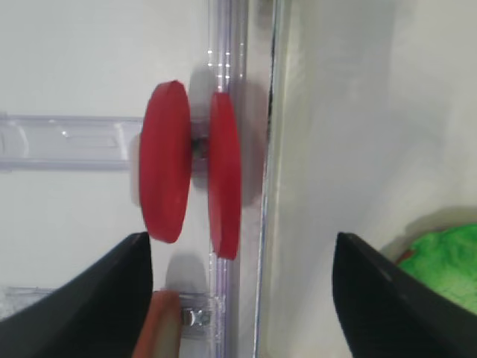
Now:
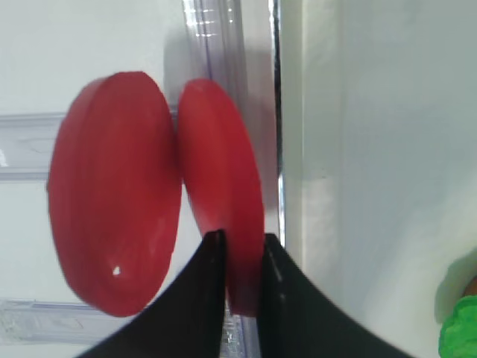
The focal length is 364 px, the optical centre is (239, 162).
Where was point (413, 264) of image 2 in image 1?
hidden
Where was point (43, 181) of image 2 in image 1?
[77, 172]
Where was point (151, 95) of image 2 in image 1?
[184, 103]
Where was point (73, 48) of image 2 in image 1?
[125, 71]
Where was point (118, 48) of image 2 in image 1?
[158, 75]
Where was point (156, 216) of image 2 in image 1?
[182, 184]
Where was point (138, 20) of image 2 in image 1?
[175, 57]
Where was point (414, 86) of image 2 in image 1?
[353, 114]
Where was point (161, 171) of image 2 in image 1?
[185, 155]
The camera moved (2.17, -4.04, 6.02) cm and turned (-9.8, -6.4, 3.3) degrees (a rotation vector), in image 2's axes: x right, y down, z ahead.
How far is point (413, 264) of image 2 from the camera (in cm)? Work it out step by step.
In image 1: hidden, so can't triangulate
Depth: about 18.7 cm
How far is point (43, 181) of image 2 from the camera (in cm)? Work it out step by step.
In image 1: (77, 172)
Lens distortion: small
With the camera's turn undone = (77, 172) rotated by (9.8, 6.4, -3.3) degrees = (122, 118)
Parallax in x = 122 - 43 = 79 px
Pixels from centre = 122 - 239 = -117 px
Depth = (focal length * move right - pixels from centre * move ahead) / parallax = (364 * 2.17 - (-117) * 6.02) / 79 = (789.88 - (-704.34)) / 79 = 1494.22 / 79 = 18.9 cm
